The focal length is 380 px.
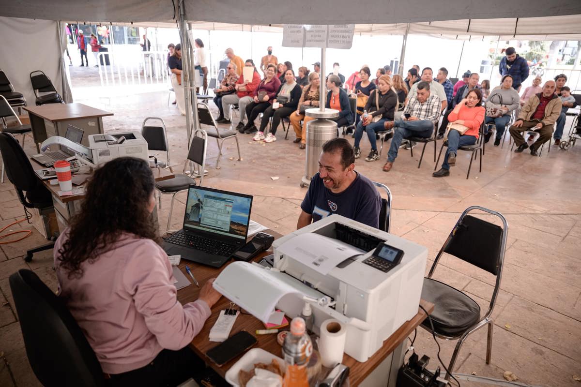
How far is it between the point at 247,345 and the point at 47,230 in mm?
3125

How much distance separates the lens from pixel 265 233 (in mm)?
2160

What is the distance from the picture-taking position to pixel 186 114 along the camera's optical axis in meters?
5.07

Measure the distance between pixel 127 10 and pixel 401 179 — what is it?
158 inches

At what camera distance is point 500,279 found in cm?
208

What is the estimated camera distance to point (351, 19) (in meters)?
3.05

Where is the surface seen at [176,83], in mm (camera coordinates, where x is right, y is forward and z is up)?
(-2678, 9000, 2576)

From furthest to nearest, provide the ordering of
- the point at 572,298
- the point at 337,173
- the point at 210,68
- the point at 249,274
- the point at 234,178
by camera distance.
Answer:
1. the point at 210,68
2. the point at 234,178
3. the point at 572,298
4. the point at 337,173
5. the point at 249,274

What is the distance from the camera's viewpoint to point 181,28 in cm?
448

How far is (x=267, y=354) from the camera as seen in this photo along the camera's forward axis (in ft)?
4.27

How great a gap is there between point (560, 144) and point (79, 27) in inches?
826

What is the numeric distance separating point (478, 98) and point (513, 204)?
69.9 inches

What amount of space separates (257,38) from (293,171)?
417 inches

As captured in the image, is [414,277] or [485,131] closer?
[414,277]

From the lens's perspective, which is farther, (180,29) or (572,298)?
(180,29)

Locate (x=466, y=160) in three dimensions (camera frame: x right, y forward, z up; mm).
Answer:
(2943, 6426, 548)

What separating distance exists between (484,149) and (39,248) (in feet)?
23.0

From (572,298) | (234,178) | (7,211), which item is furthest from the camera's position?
(234,178)

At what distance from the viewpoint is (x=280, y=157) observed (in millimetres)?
6395

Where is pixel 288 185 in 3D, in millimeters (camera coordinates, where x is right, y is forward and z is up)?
(-23, 5156, 114)

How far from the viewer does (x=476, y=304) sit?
7.18ft

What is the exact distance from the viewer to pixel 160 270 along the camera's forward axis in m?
1.32

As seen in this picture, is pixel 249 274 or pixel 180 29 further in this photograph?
pixel 180 29
